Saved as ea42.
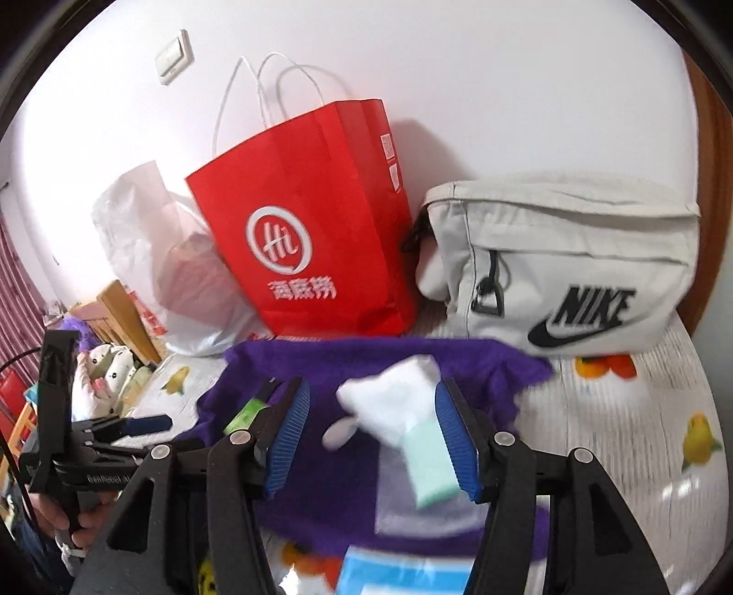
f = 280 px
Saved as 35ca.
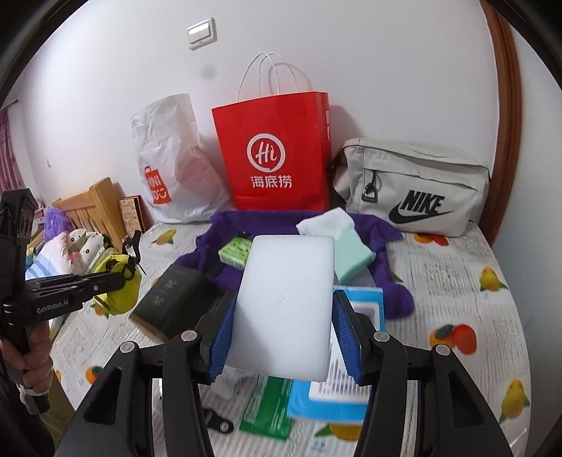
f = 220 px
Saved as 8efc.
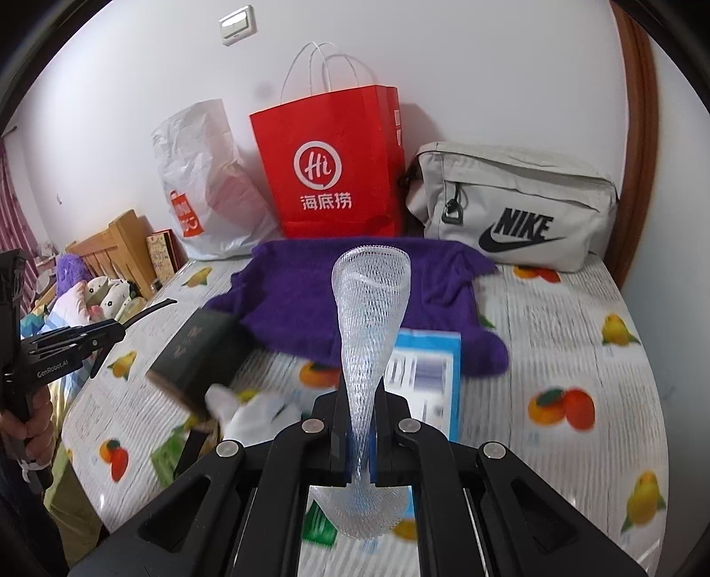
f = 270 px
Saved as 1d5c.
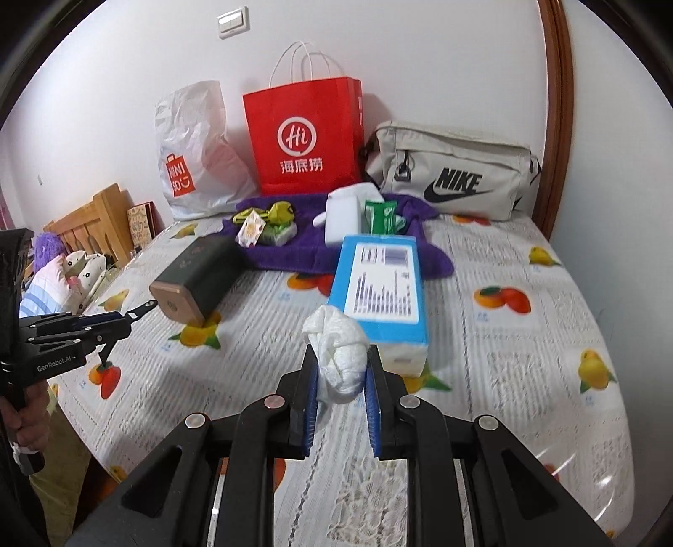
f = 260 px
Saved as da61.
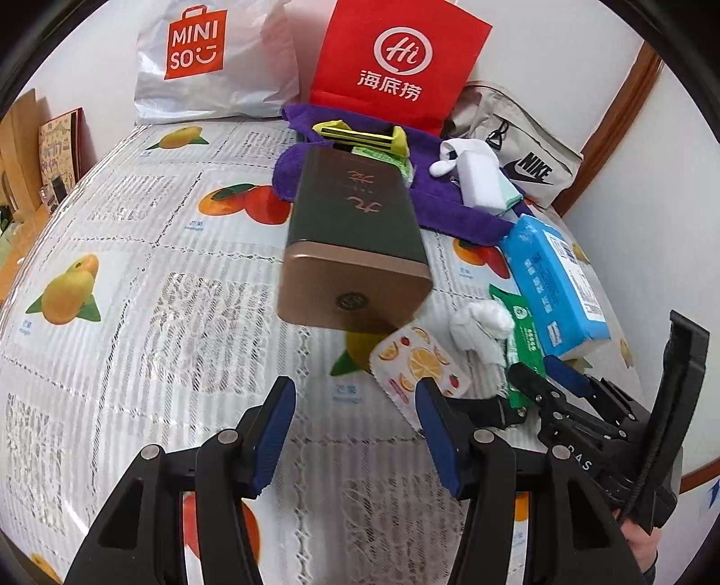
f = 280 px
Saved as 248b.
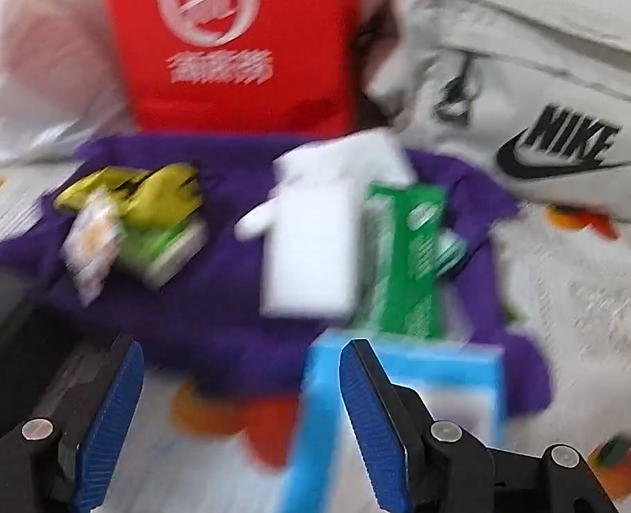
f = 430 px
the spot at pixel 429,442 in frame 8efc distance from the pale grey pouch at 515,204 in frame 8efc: 37.5 cm.
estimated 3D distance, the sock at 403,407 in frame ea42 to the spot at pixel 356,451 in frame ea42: 8.6 cm.
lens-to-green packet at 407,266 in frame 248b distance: 26.5 cm.
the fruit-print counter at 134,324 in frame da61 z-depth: 13.3 cm.
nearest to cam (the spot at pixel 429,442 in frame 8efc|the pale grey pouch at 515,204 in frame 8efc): The spot at pixel 429,442 in frame 8efc.
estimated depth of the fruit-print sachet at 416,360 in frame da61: 17.6 cm.
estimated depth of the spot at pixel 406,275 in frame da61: 13.7 cm.
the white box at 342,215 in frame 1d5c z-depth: 37.6 cm.
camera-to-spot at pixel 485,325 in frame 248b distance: 24.0 cm.
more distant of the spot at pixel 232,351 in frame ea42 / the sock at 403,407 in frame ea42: The spot at pixel 232,351 in frame ea42.
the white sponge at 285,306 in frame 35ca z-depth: 10.2 cm.
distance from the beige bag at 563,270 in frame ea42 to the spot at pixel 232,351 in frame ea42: 40.5 cm.
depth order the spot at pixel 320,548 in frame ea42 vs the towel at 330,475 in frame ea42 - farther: The towel at 330,475 in frame ea42.
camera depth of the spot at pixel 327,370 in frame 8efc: 29.5 cm.
